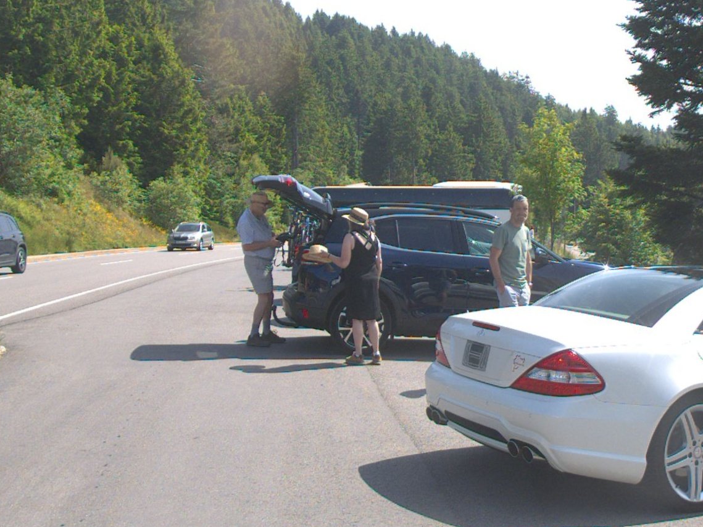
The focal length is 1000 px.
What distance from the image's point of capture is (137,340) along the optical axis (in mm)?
12262

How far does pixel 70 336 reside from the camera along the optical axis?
1256 cm

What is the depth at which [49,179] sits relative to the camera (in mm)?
54444

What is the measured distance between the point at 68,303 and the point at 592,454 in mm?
13704

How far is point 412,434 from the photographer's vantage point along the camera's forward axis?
730cm

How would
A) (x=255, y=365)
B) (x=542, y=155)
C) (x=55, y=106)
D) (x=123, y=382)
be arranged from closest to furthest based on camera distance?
1. (x=123, y=382)
2. (x=255, y=365)
3. (x=542, y=155)
4. (x=55, y=106)

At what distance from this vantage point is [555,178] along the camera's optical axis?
26.4 metres

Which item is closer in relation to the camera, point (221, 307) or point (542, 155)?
point (221, 307)

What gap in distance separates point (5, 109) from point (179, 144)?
3010 centimetres

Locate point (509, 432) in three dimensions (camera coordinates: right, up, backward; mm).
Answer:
(894, -913, -5637)

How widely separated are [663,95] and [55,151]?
3818 centimetres

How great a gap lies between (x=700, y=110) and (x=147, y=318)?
1184 cm

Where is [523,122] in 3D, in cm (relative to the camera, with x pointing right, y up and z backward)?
(468, 366, -2685)

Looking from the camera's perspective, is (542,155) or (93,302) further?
(542,155)

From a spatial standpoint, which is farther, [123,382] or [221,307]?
[221,307]

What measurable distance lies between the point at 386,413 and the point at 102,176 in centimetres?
6043

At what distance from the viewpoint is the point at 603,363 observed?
5352 millimetres

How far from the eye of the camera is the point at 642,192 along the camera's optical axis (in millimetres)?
20350

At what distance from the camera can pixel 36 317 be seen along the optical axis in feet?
49.5

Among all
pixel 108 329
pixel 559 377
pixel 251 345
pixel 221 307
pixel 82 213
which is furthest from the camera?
pixel 82 213

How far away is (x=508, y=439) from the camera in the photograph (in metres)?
5.63

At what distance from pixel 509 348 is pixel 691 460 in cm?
116

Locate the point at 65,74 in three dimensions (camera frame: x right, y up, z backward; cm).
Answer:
(-1706, 1080, -6037)
